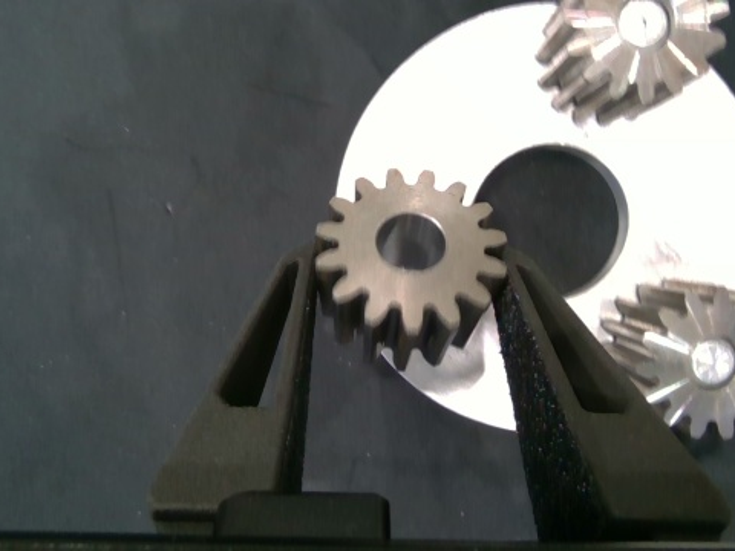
Q: What margin of depth does the surface at (636, 363) have over the surface at (570, 410)? A rough figure will do.
A: Just about 0.07 metres.
Q: closest to cam between the surface at (522, 179) and the surface at (305, 277)?
A: Should be the surface at (305, 277).
Q: Please report the distance between the lens and the surface at (329, 271). A rough figure will do.
A: It's roughly 0.11 metres from the lens.
Q: Could you tell me how far apart the surface at (305, 277) and the white disc at (706, 199) really are? A rough figure will do.
A: 0.14 metres
Q: How much distance separates the camera from the white disc at (706, 199)? A rough figure will do.
A: The depth is 0.16 metres.
